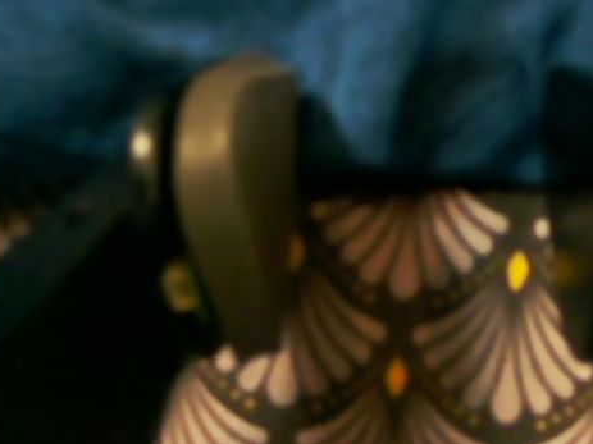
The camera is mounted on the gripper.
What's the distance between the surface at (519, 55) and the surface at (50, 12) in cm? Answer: approx. 7.4 cm
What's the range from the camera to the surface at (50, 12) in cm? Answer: approx. 11.4 cm
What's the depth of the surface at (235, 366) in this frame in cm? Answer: approx. 12.5 cm
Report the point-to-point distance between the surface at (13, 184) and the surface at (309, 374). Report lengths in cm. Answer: approx. 5.6 cm
